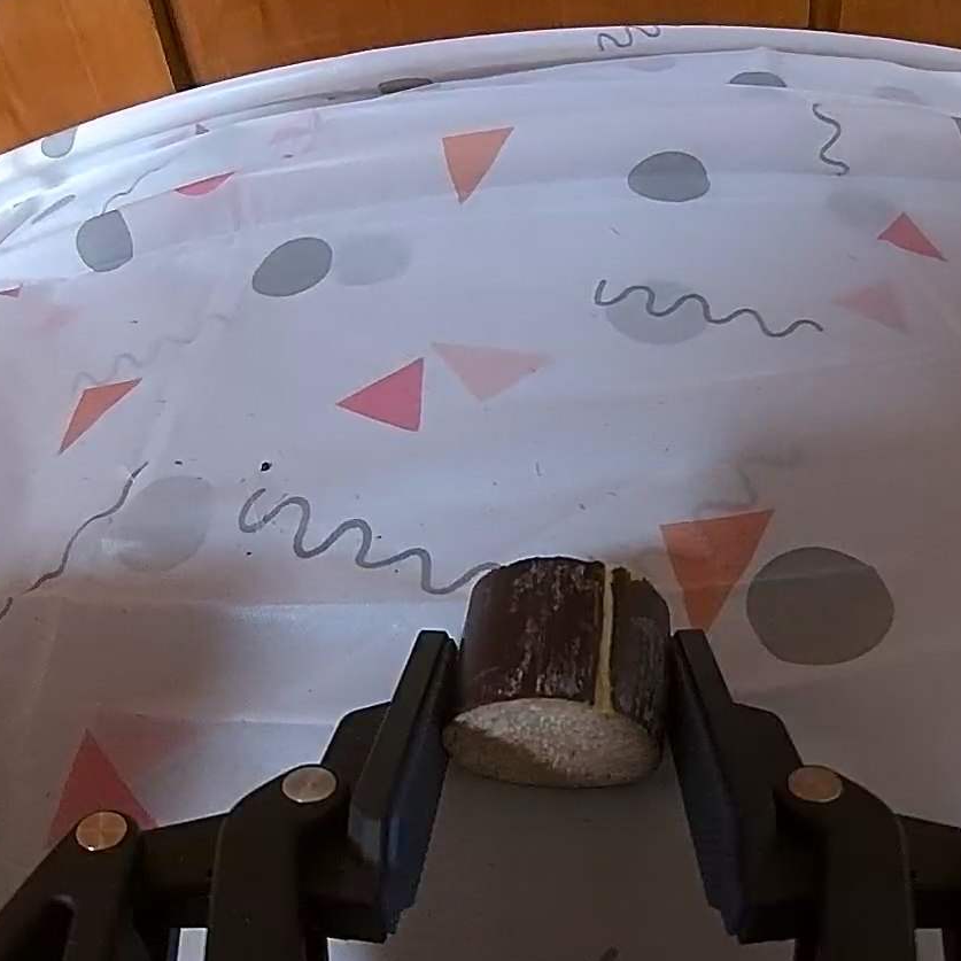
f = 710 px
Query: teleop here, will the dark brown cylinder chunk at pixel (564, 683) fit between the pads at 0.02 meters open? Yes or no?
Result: No
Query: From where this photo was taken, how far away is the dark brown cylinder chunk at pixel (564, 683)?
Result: 0.095 meters
